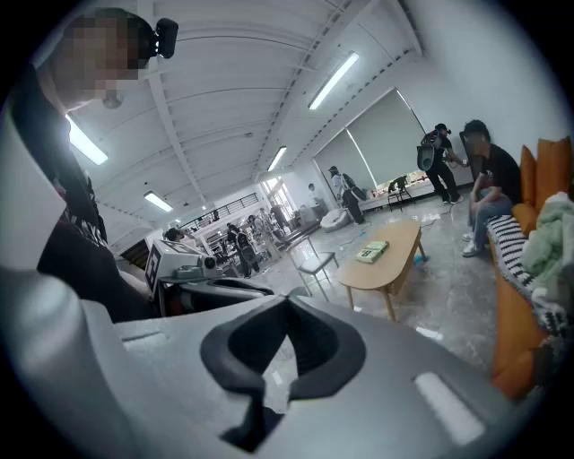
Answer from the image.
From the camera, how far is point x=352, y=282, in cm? 81.9 centimetres.
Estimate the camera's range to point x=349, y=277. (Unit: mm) 891 millimetres.
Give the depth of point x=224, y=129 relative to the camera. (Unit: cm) 205.2 centimetres.
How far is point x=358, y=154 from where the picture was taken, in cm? 366.3 centimetres.
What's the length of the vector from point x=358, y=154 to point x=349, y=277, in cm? 416.2 centimetres.
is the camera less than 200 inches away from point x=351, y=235 Yes.
